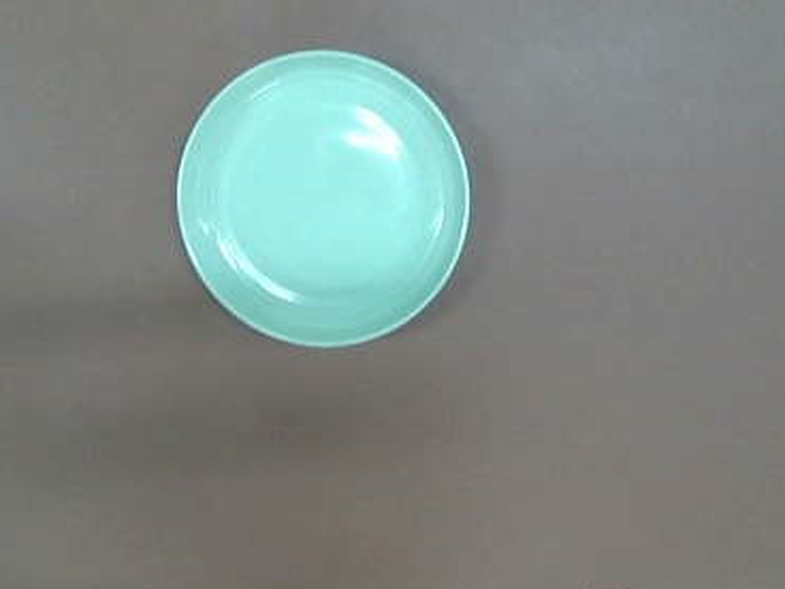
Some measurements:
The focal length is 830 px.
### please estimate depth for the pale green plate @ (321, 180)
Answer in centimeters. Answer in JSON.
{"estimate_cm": 57.7}

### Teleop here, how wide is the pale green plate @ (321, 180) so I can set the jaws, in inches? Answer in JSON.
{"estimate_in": 7.7}

